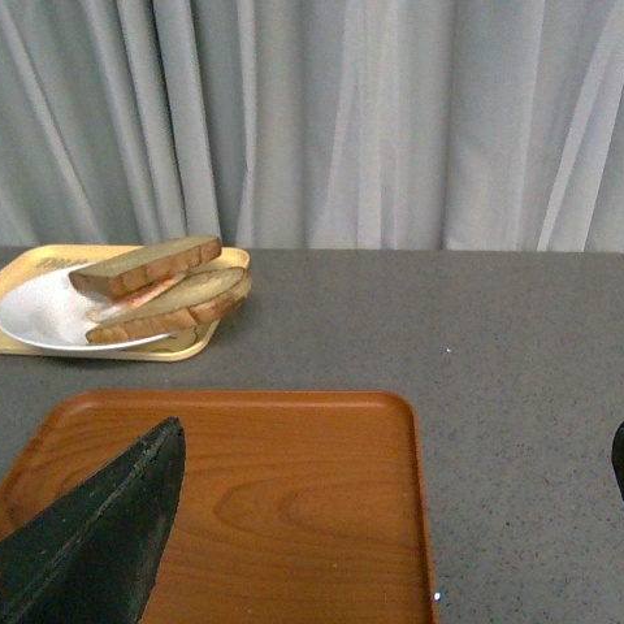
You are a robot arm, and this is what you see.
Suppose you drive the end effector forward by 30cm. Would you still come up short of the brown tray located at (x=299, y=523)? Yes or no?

No.

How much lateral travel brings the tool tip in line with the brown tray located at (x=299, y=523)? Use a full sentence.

The side-to-side move that centers the gripper on the brown tray located at (x=299, y=523) is 4.7cm to the left.

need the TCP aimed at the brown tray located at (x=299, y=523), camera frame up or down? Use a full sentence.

Pointing the TCP at the brown tray located at (x=299, y=523) means moving it in the image down.

